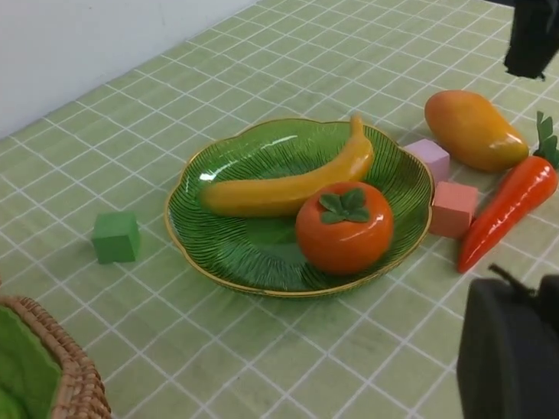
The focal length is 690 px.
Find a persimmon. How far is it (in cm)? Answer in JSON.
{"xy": [343, 221], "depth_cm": 58.4}
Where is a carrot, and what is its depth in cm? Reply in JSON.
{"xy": [531, 183], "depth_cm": 63.6}
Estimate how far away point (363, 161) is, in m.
0.673
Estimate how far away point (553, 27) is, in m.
0.438
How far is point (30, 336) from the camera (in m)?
0.439
